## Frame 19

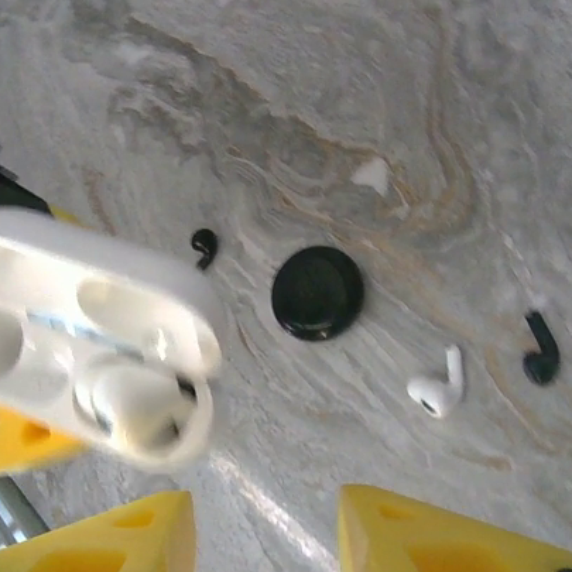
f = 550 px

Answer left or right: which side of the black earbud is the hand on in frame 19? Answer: left
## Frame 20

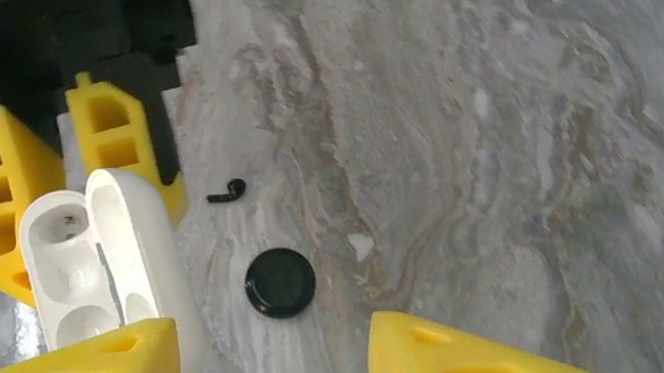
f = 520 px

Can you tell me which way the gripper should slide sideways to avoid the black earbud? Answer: right
